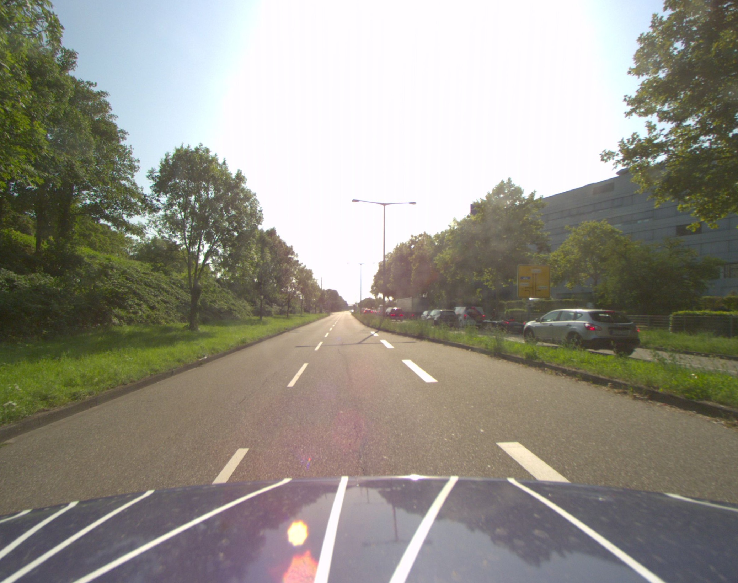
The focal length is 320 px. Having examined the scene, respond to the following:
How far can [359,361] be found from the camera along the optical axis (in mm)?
10214

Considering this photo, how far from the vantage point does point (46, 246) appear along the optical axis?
19.7 meters

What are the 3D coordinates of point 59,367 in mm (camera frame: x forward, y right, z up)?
(6990, -7337, -1790)

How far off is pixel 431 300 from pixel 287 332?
4165cm

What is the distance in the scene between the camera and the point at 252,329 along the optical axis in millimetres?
20789

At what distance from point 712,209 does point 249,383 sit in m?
17.5

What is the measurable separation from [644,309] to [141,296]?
1811 inches

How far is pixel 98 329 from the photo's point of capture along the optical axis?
13433mm

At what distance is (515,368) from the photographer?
8730mm

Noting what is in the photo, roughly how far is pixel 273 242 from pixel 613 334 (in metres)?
27.4

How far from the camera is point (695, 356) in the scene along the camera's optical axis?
498 inches

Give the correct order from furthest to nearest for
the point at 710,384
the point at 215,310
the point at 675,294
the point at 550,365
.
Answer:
1. the point at 675,294
2. the point at 215,310
3. the point at 550,365
4. the point at 710,384

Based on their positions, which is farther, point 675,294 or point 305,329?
point 675,294

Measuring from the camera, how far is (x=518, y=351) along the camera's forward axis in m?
9.67

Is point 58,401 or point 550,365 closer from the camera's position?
point 58,401

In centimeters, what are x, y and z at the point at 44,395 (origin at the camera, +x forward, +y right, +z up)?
(456, -507, -161)

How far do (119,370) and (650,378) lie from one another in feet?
34.8

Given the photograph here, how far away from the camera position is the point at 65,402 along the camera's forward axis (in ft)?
15.9

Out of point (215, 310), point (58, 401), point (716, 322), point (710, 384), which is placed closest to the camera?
point (58, 401)

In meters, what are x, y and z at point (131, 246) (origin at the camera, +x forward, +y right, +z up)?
(75.91, -58.51, 10.94)

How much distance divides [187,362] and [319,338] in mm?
9893

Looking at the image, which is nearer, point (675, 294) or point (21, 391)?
point (21, 391)

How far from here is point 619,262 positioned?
3710 cm
